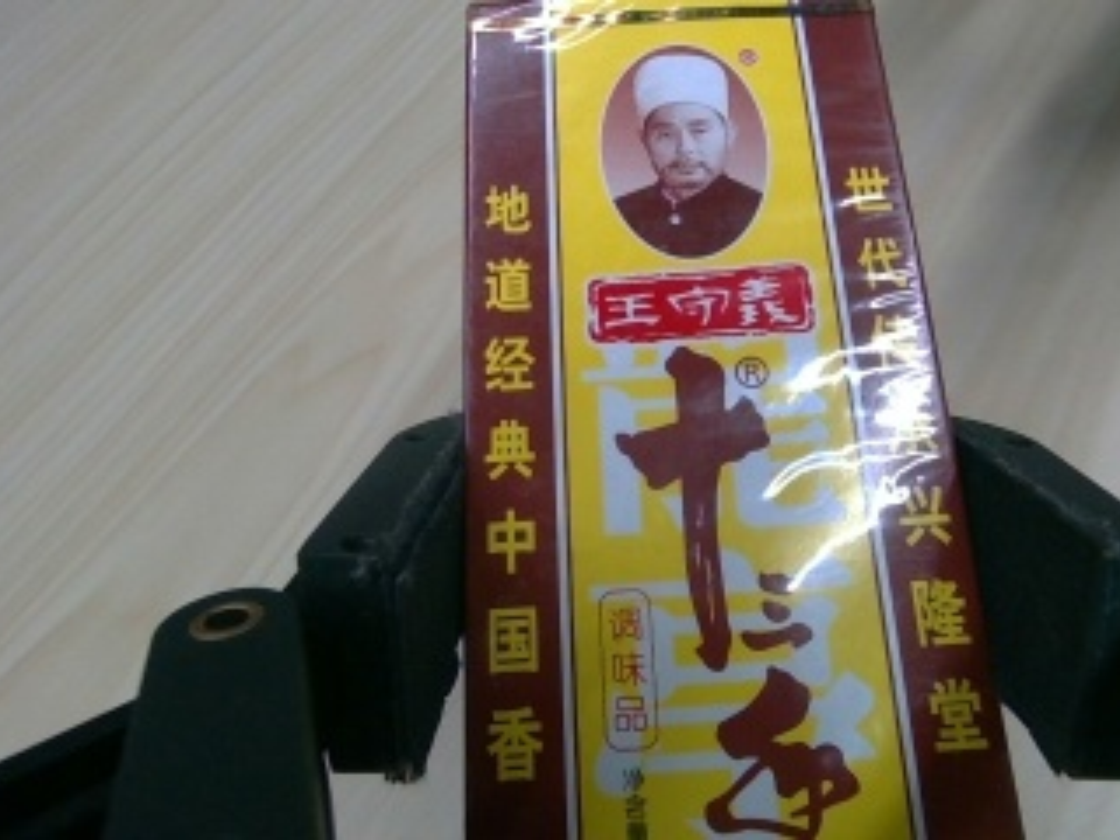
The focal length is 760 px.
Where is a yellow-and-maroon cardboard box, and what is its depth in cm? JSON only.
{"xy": [729, 673], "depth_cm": 7.2}
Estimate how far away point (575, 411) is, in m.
0.079
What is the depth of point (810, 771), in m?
0.070
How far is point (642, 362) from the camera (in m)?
0.081
